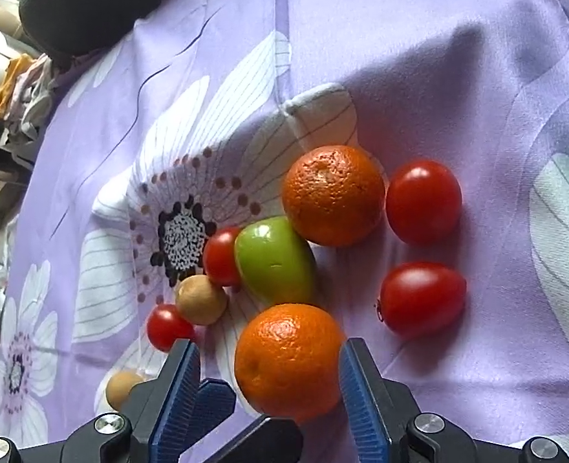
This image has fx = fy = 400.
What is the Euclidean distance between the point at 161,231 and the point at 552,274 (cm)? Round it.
20
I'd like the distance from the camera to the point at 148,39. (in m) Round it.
0.38
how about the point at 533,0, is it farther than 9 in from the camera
no
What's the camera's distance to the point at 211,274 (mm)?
194
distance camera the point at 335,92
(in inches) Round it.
7
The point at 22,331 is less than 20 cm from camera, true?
no
